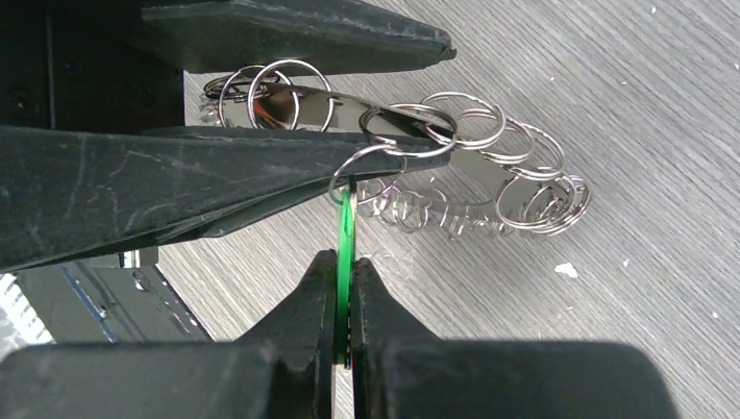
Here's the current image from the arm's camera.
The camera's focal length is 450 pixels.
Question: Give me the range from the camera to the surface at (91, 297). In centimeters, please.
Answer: 30.9 cm

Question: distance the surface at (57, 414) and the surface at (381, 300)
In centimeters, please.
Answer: 7.6 cm

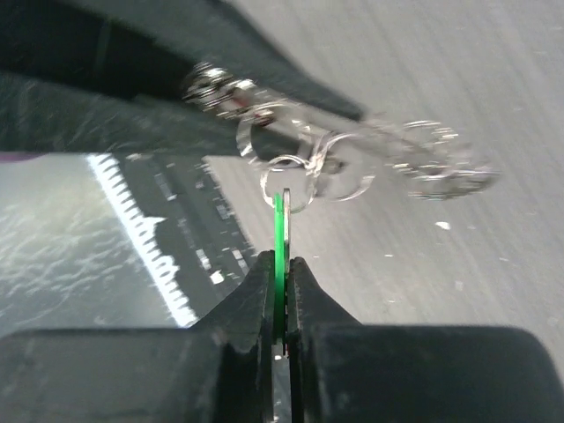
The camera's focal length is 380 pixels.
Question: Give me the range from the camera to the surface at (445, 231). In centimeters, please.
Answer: 38.5 cm

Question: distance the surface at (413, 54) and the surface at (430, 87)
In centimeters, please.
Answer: 3.7 cm

